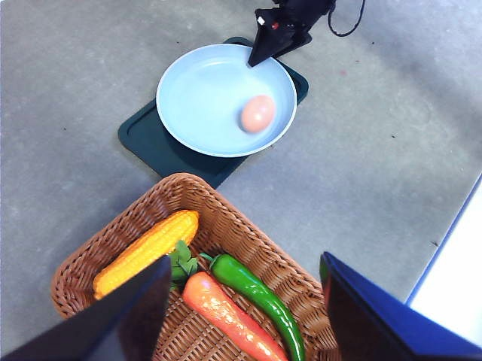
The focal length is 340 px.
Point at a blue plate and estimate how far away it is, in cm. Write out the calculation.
Location: (205, 90)
Opposite edges: (156, 100), (296, 100)
Size in the image = 296 - 156 = 140 px
Actual size ≈ 20.2 cm
Depth = focal length × actual size / size in the image = 340 × 20.2 / 140 = 49.1 cm
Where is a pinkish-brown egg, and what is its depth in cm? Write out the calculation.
Location: (258, 112)
Opposite edges: (258, 95), (258, 131)
Size in the image = 131 - 95 = 36 px
Actual size ≈ 5.3 cm
Depth = focal length × actual size / size in the image = 340 × 5.3 / 36 = 50.1 cm
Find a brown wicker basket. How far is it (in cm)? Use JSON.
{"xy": [188, 338], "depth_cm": 38.1}
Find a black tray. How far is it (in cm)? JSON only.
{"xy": [143, 134], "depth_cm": 49.4}
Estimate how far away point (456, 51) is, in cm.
60.3
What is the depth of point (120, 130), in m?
0.490
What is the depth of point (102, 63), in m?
0.553
